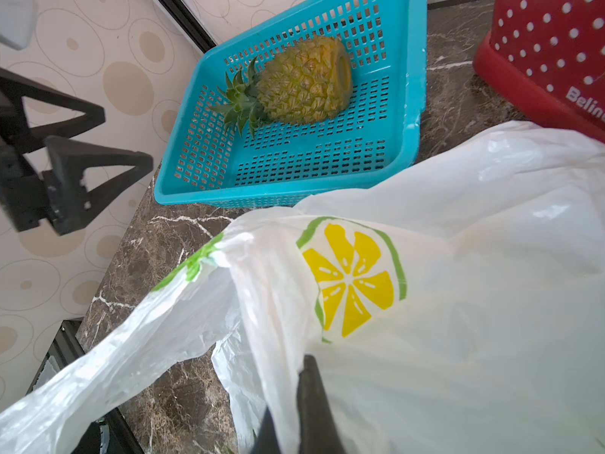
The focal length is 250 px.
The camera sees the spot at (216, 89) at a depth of 44.8 cm.
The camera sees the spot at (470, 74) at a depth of 31.2 cm.
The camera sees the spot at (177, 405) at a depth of 35.8 cm.
